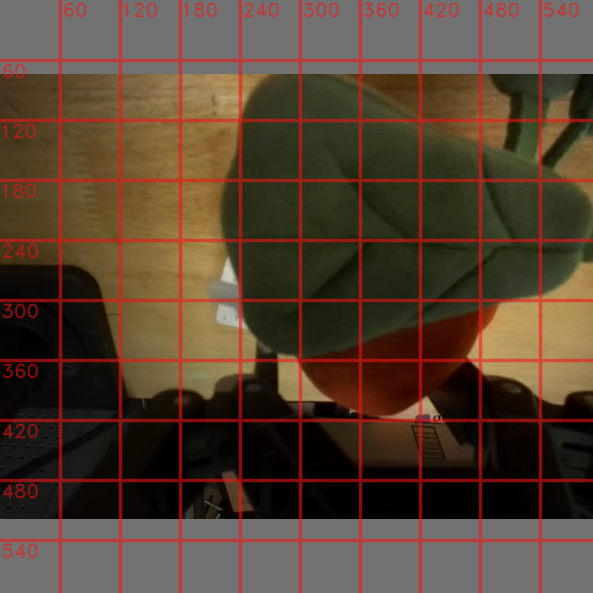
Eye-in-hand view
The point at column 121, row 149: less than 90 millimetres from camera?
Nope.
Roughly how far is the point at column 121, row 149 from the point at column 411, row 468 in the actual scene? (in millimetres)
A string stretched from the point at column 121, row 149 to the point at column 411, row 468 would measure 144 millimetres.
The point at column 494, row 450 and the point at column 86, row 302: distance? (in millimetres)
The estimated distance from the point at column 86, row 302 to the point at column 494, row 450 is 166 millimetres.
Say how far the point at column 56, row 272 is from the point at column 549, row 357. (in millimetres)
The point at column 56, row 272 and the point at column 549, row 357 sit about 224 millimetres from each other.
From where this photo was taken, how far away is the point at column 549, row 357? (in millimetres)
The camera sees the point at column 549, row 357 at a depth of 218 millimetres.
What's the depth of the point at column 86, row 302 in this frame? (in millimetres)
The camera depth at the point at column 86, row 302 is 192 millimetres.
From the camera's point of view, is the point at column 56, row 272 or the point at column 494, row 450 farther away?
Of the point at column 494, row 450 and the point at column 56, row 272, the one with the larger depth is the point at column 56, row 272.
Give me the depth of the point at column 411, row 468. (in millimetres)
The point at column 411, row 468 has a depth from the camera of 97 millimetres.
